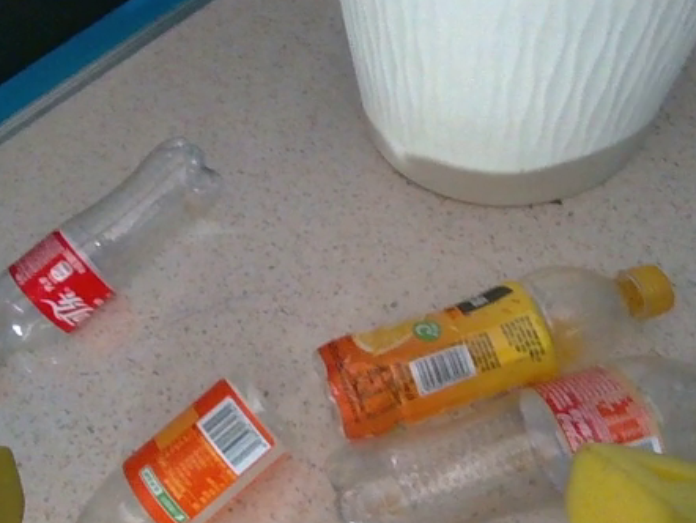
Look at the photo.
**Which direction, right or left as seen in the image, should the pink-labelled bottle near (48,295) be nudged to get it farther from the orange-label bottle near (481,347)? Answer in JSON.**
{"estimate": "left"}

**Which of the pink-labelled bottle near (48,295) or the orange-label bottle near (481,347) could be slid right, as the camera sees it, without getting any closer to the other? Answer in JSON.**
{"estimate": "the orange-label bottle"}

